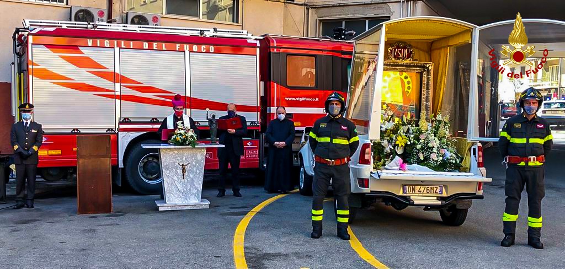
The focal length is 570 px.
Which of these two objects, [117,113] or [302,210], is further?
[117,113]

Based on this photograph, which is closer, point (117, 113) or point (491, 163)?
point (117, 113)

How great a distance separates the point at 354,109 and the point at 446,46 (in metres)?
2.11

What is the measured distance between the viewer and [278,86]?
40.7 feet

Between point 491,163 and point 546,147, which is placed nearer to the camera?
point 546,147

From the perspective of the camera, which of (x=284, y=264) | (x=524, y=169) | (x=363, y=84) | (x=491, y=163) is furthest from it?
(x=491, y=163)

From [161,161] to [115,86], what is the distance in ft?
8.52

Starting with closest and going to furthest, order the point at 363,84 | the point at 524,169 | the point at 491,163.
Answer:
the point at 524,169
the point at 363,84
the point at 491,163

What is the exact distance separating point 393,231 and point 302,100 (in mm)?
5282

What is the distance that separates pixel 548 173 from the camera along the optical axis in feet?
52.0

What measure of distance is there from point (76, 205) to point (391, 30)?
242 inches

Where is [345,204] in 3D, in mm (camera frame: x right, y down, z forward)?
(808, 908, 7305)

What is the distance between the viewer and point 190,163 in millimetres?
9500

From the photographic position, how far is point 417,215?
9258mm

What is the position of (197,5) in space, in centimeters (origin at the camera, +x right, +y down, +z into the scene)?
(-266, -402, 1766)

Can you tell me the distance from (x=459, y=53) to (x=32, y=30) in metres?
7.75

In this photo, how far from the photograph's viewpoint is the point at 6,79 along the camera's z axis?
14.6m

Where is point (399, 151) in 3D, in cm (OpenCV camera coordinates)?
(175, 26, 849)

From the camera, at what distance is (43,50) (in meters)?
10.6

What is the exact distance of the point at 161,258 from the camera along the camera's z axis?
621cm

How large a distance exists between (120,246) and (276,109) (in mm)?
5994

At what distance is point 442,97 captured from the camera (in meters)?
9.74

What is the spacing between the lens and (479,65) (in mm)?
8570
